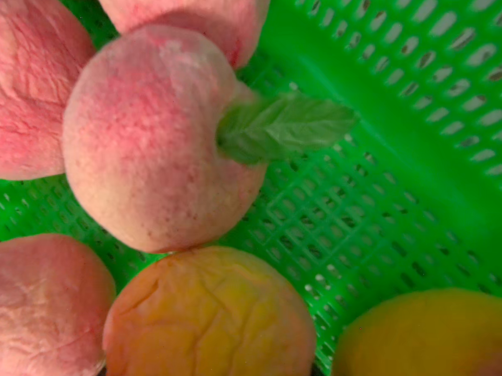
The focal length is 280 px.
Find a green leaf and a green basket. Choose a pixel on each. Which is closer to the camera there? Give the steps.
Green leaf: at (277, 128), depth ≈ 6.7 cm
Green basket: at (471, 187), depth ≈ 11.6 cm
Compare the depths: 6.7 < 11.6
Answer: green leaf
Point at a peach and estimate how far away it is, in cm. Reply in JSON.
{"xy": [7, 352], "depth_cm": 9.3}
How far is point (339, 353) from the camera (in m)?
0.099
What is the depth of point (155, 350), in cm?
6.5
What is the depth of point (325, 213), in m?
0.131
